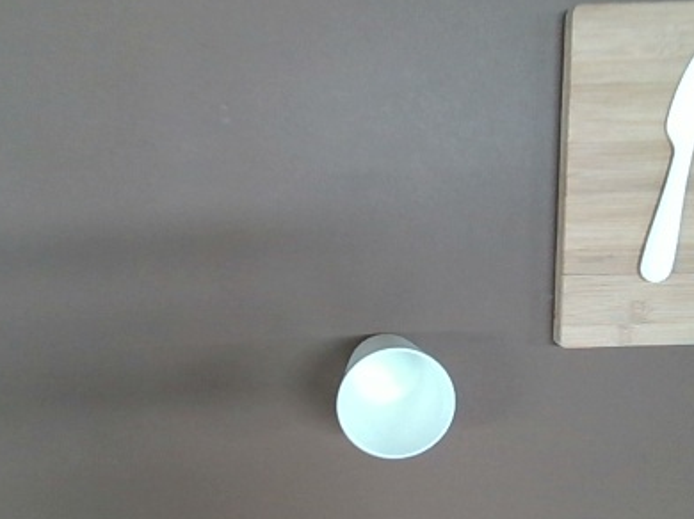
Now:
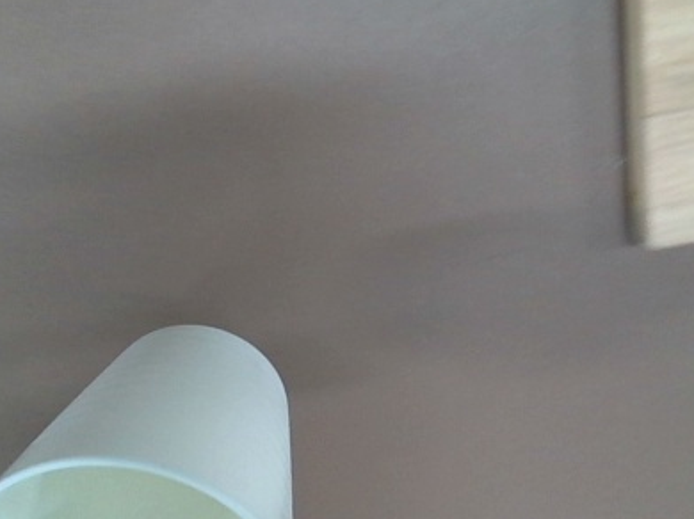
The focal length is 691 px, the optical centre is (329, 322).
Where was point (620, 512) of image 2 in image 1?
[533, 516]
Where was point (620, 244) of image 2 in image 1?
[547, 341]
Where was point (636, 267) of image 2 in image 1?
[554, 358]
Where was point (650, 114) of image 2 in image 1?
[565, 274]
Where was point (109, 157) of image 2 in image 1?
[271, 249]
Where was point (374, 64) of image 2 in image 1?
[424, 225]
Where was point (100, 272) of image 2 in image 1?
[249, 313]
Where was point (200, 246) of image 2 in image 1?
[310, 307]
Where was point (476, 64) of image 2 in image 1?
[477, 234]
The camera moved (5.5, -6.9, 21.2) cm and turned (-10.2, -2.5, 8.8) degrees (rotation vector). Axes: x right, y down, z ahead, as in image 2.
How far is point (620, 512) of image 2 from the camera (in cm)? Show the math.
Same point in image 1: (533, 516)
Lens distortion: small
With the camera's turn undone = (533, 516) rotated by (10.2, 2.5, -8.8) degrees = (577, 356)
Disparity in y = 356 - 512 = -156 px
Pixels from centre = 356 - 322 = 34 px
Depth = (focal length * move down - pixels from centre * move ahead) / disparity = (691 * (-6.9) - 34 * 21.2) / (-156) = (-4767.9 - 720.8) / (-156) = -5488.7 / (-156) = 35.2 cm
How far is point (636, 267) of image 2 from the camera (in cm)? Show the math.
Same point in image 1: (554, 358)
Lens distortion: small
With the camera's turn undone = (554, 358) rotated by (10.2, 2.5, -8.8) degrees = (584, 196)
Disparity in y = 196 - 267 = -71 px
Pixels from centre = 196 - 322 = -126 px
Depth = (focal length * move down - pixels from centre * move ahead) / disparity = (691 * (-6.9) - (-126) * 21.2) / (-71) = (-4767.9 - (-2671.2)) / (-71) = -2096.7 / (-71) = 29.5 cm
